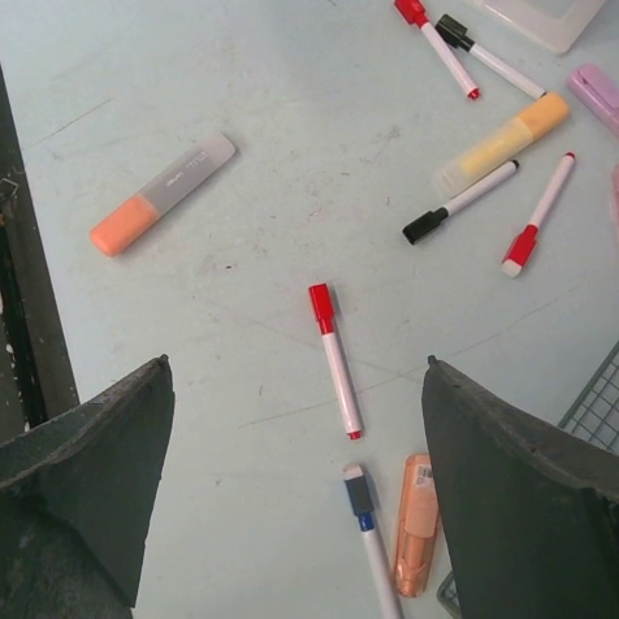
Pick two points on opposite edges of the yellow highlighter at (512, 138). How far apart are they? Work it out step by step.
Real size ≈ 11.8 cm
Endpoints: (441, 189), (564, 101)
Size in pixels = √((564 − 441)² + (189 − 101)²) = 151 px
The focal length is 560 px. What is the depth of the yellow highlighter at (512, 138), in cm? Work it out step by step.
Distance = focal length × real size / size in pixels = 560 × 11.8 / 151 = 43.8 cm
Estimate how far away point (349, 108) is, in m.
0.426
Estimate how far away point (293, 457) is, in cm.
36.5
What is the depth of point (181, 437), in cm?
36.3
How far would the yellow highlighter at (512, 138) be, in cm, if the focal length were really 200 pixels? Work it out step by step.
Distance = focal length × real size / size in pixels = 200 × 11.8 / 151 = 15.6 cm
